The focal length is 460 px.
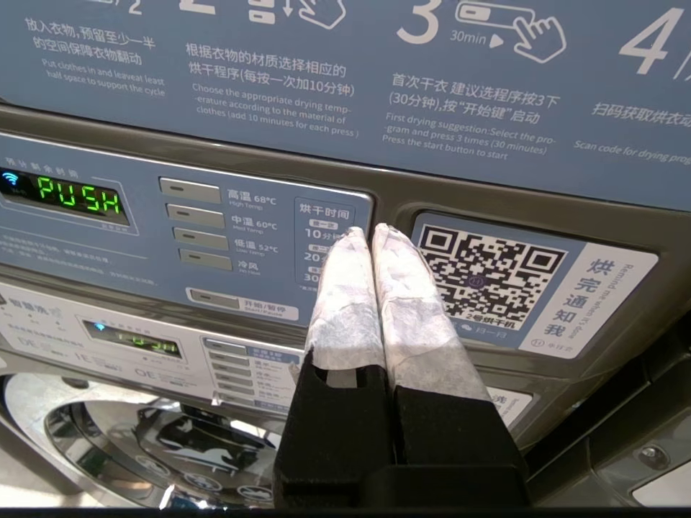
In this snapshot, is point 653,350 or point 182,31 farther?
point 653,350

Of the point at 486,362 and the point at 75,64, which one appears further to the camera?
the point at 486,362

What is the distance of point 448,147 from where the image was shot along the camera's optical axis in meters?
0.166

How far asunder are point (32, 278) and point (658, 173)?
32.9cm

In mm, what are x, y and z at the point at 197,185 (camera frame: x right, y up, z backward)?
(-63, 31, -197)

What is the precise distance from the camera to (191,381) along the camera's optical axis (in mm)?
354

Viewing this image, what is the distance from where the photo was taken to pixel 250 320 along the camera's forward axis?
273 mm

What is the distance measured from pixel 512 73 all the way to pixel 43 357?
0.412 metres

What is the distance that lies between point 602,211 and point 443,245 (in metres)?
0.062

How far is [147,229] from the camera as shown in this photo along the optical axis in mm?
225

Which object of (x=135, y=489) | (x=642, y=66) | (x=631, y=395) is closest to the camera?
(x=642, y=66)

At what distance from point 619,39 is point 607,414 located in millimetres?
311

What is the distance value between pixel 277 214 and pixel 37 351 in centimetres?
30.0

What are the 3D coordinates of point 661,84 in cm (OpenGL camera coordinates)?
(9.3, 5.2, -14.0)

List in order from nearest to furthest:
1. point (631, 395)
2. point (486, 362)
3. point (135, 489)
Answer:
1. point (486, 362)
2. point (631, 395)
3. point (135, 489)

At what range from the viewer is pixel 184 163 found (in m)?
0.191

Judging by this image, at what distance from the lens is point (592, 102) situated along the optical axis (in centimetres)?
14.7

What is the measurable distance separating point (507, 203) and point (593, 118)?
4.3cm

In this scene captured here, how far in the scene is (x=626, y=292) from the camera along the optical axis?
0.210 meters

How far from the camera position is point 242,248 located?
0.225 m

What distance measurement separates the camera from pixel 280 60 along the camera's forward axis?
0.497ft

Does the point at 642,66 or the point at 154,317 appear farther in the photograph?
the point at 154,317

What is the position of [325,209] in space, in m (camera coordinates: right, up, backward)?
(-0.008, 0.021, -0.197)
